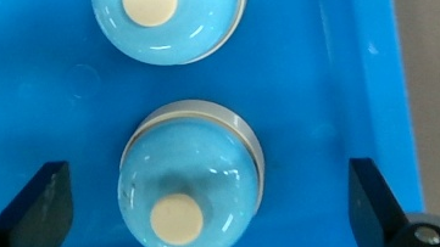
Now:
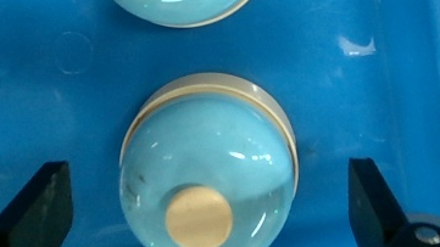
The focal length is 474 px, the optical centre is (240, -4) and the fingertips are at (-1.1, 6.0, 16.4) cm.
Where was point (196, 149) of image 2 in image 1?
[177, 163]
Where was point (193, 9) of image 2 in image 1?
[177, 53]
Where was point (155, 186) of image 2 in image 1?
[144, 192]
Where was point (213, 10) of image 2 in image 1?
[195, 52]
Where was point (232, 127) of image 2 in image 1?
[207, 146]
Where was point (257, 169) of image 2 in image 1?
[226, 180]
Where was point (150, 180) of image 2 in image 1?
[140, 187]
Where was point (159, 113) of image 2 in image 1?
[151, 132]
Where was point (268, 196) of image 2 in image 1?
[234, 201]
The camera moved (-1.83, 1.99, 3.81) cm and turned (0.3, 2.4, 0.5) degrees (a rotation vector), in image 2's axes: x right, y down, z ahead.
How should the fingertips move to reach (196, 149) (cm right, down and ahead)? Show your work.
Same point in image 1: (177, 163)
Lens distortion: small
With the camera's turn undone = (177, 163) rotated by (-0.3, -2.4, -0.5) degrees = (158, 168)
Shift in x = 158 - 196 = -38 px
Pixels from centre = 158 - 240 = -82 px
Depth = (focal length * move right - pixels from centre * move ahead) / shift = (474 * (-1.83) - (-82) * 3.81) / (-38) = (-867.42 - (-312.42)) / (-38) = -555 / (-38) = 14.6 cm
Right of the camera = (x - centre x) * depth / focal length = (196 - 240) * 14.6 / 474 = -1.4 cm
Down from the camera = (y - centre y) * depth / focal length = (149 - (-4)) * 14.6 / 474 = 4.7 cm
Offset = (right, down, depth) - fingertips = (-1.4, 4.7, 14.6) - (-1.1, 6.0, 16.4) = (-0.3, -1.3, -1.8) cm
Between the fingers? maybe
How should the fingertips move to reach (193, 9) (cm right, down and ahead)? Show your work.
Same point in image 1: (177, 53)
Lens distortion: small
With the camera's turn undone = (177, 53) rotated by (-0.3, -2.4, -0.5) degrees = (157, 57)
Shift in y = 57 - 9 = 48 px
Pixels from centre = 57 - (-4) = 61 px
Depth = (focal length * move down - pixels from centre * move ahead) / shift = (474 * 1.99 - 61 * 3.81) / 48 = (943.26 - 232.41) / 48 = 710.85 / 48 = 14.8 cm
Right of the camera = (x - centre x) * depth / focal length = (193 - 240) * 14.8 / 474 = -1.5 cm
Down from the camera = (y - centre y) * depth / focal length = (9 - (-4)) * 14.8 / 474 = 0.4 cm
Offset = (right, down, depth) - fingertips = (-1.5, 0.4, 14.8) - (-1.1, 6.0, 16.4) = (-0.4, -5.6, -1.6) cm
Between the fingers? no
